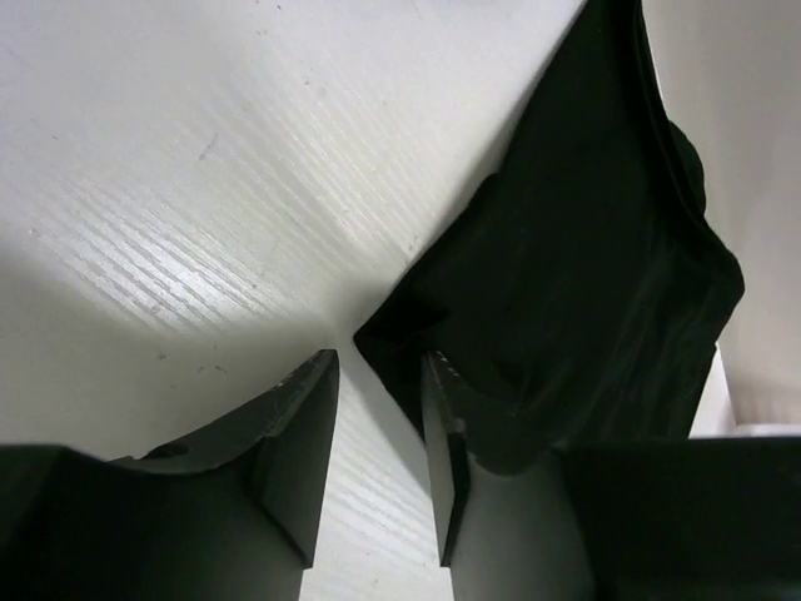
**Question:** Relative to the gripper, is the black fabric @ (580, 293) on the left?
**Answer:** no

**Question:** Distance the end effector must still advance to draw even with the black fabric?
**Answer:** 8.8 centimetres.

